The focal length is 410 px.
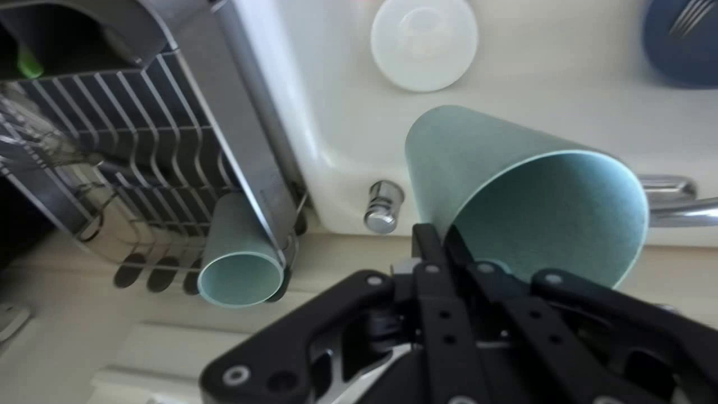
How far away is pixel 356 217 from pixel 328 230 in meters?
0.06

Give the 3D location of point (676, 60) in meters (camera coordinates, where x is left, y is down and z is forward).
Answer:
(-0.397, -0.180, 0.519)

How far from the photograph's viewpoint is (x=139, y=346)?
22.21 inches

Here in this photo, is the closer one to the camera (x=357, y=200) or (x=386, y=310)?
(x=386, y=310)

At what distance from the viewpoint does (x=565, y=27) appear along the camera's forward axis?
20.75 inches

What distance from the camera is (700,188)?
59.4 centimetres

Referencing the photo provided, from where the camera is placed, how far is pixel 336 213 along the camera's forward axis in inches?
23.78

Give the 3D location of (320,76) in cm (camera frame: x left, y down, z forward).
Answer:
(5.6, -17.6, 56.9)

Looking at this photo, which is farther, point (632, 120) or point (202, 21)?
point (632, 120)

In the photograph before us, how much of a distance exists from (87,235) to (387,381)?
0.69 metres

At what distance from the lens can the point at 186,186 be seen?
0.54 meters

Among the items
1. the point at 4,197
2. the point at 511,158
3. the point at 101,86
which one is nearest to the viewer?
the point at 511,158

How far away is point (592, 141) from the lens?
0.62 metres

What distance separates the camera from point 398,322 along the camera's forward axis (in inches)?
4.86

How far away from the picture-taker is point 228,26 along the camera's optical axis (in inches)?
16.17

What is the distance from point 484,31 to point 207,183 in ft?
1.36

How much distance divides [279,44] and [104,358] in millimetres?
482

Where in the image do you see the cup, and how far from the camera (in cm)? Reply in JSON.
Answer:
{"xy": [471, 152], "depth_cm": 17.2}
